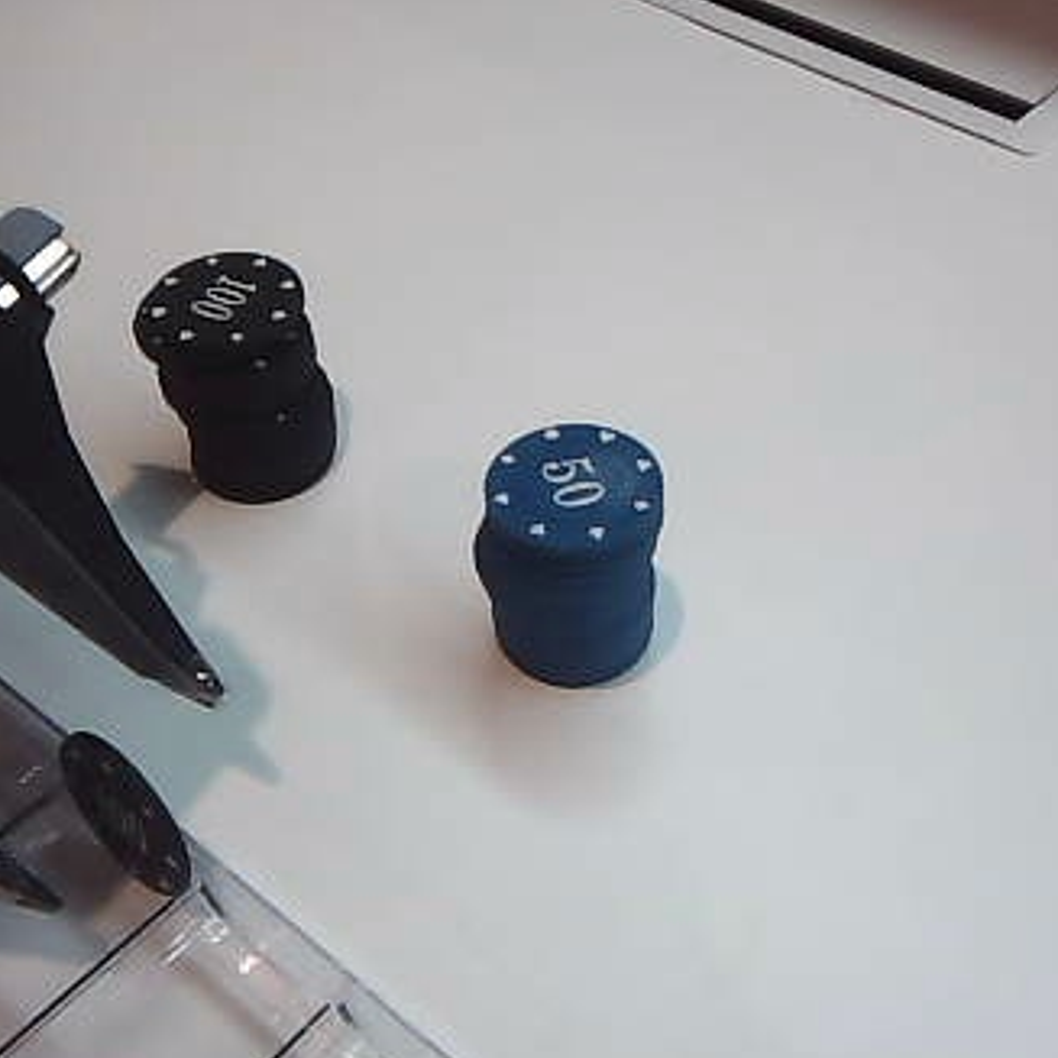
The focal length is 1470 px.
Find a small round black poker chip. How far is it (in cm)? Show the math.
Location: (127, 813)
Edge pixels: (65, 739), (187, 890)
Size in the image = √((187 − 65)² + (890 − 739)²) = 194 px
True size ≈ 4.0 cm
Distance = focal length × true size ÷ size in the image = 1470 × 4.0 ÷ 194 = 30.3 cm
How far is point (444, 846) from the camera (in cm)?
31.8
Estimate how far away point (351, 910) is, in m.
0.308
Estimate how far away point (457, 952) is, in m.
0.300
